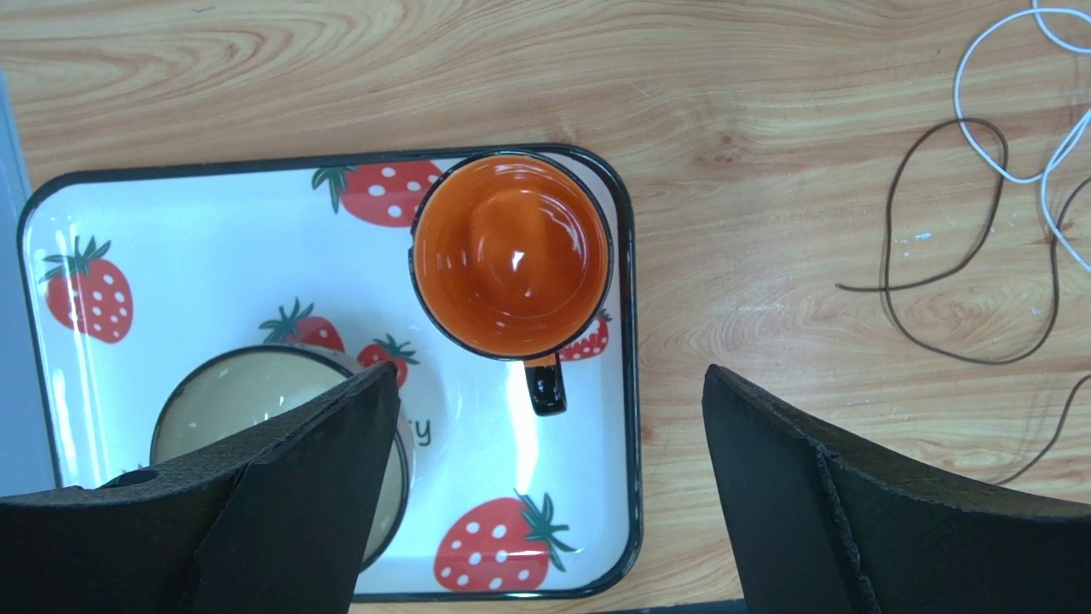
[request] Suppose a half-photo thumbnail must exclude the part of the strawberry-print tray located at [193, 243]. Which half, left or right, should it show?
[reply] right
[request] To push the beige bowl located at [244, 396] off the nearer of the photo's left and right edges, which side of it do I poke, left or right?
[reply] right
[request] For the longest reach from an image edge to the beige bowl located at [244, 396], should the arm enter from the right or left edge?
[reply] right
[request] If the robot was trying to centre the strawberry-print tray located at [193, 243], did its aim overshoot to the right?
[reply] yes
